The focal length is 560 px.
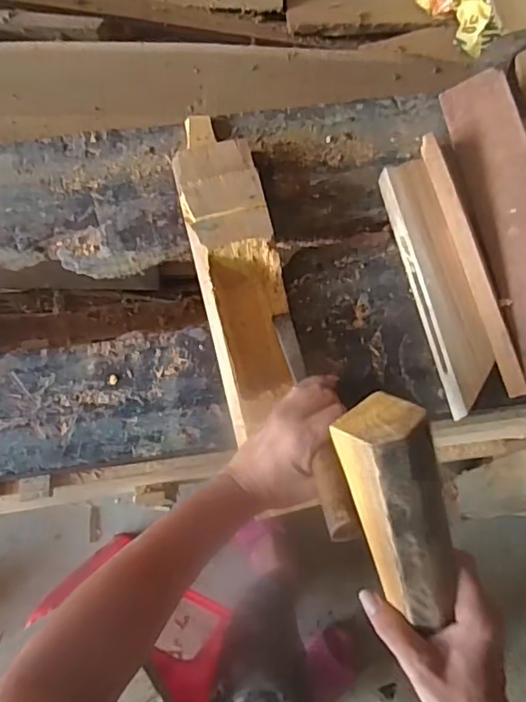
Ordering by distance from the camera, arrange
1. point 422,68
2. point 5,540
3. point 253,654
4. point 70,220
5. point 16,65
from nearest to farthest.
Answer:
point 70,220, point 253,654, point 16,65, point 422,68, point 5,540

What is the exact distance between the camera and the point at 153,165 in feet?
2.168

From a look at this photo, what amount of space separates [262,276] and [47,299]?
2.106 feet

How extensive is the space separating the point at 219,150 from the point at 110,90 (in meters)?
0.501

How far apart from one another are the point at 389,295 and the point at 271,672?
52.3cm

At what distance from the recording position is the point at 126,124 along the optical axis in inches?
40.91

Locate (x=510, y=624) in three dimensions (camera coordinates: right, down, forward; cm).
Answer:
(51.8, 57.3, 116.5)

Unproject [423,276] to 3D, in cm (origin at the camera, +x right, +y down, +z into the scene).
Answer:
(17.0, -7.9, 58.9)

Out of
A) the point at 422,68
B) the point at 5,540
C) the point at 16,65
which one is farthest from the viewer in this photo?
the point at 5,540

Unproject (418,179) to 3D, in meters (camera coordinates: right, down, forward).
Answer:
(0.172, -0.189, 0.612)

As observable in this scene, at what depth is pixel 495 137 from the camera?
609mm

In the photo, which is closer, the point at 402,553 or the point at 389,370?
the point at 402,553

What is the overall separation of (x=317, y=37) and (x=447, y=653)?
50.36 inches

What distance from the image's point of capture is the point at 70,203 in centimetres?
64.8

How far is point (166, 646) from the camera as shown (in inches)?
44.91

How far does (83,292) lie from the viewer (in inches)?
43.35

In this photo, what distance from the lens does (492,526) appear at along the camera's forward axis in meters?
1.187

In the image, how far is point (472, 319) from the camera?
566 millimetres

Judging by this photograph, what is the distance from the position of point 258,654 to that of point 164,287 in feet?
2.195

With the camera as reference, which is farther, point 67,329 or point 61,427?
point 67,329

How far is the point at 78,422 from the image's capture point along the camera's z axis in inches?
22.90

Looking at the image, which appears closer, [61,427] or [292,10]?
[61,427]

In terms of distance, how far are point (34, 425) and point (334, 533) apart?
1.138 ft
